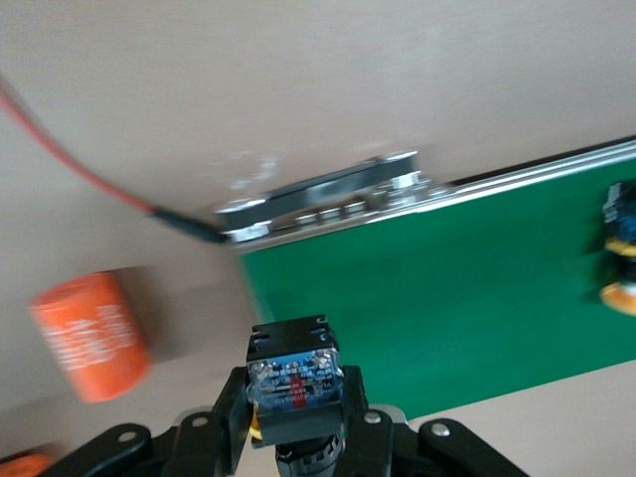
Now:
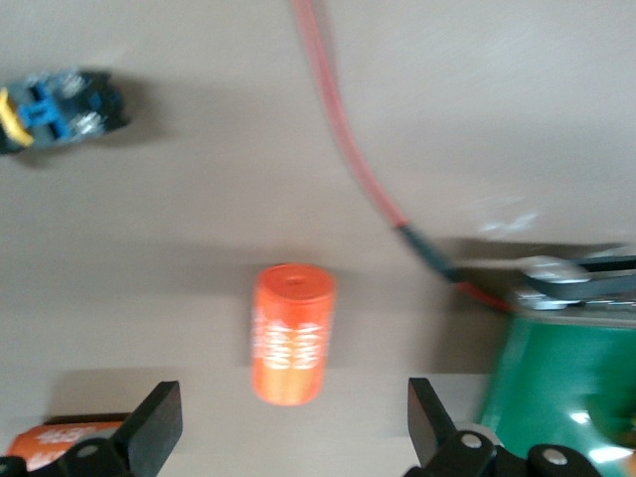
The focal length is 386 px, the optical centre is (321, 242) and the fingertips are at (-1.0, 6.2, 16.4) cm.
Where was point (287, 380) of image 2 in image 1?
[88, 377]
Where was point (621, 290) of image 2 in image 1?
[315, 203]
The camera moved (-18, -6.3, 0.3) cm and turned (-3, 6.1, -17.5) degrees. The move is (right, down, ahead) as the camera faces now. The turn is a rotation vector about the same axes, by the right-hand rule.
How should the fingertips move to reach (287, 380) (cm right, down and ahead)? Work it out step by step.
In image 1: (88, 377)
Lens distortion: small
Without the rotation = (88, 377) rotated by (3, -6.1, 17.5) degrees = (2, 277)
Disparity in x = 2 - 287 = -285 px
Pixels from centre = 2 - 321 = -319 px
Depth = (focal length * move right - pixels from centre * move ahead) / disparity = (386 * (-18) - (-319) * 0.3) / (-285) = (-6948 - (-95.7)) / (-285) = -6852.3 / (-285) = 24.0 cm
Right of the camera = (x - centre x) * depth / focal length = (287 - 321) * 24.0 / 386 = -2.1 cm
Down from the camera = (y - centre y) * depth / focal length = (380 - 242) * 24.0 / 386 = 8.6 cm
Offset = (right, down, depth) - fingertips = (-2.1, 8.6, 24.0) - (-1.0, 6.2, 16.4) = (-1.1, 2.4, 7.6) cm
Between the fingers? no
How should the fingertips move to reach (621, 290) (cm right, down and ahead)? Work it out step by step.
In image 1: (315, 203)
Lens distortion: small
Without the rotation = (315, 203) rotated by (3, -6.1, 17.5) degrees = (289, 176)
Disparity in x = 289 - 621 = -332 px
Pixels from centre = 289 - 321 = -32 px
Depth = (focal length * move right - pixels from centre * move ahead) / disparity = (386 * (-18) - (-32) * 0.3) / (-332) = (-6948 - (-9.6)) / (-332) = -6938.4 / (-332) = 20.9 cm
Right of the camera: about 16.5 cm
Down from the camera: about 2.6 cm
Offset = (right, down, depth) - fingertips = (16.5, 2.6, 20.9) - (-1.0, 6.2, 16.4) = (17.5, -3.6, 4.5) cm
Between the fingers? no
